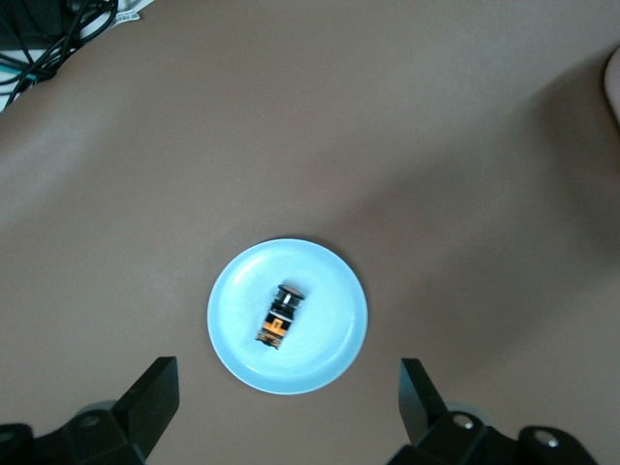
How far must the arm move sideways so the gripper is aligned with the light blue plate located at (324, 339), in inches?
Roughly 0.9 in to the right.
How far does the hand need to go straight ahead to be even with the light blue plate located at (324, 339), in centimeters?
I'd say 28.0 cm.
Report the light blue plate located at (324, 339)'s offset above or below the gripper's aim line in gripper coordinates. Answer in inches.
Go 3.4 in down.
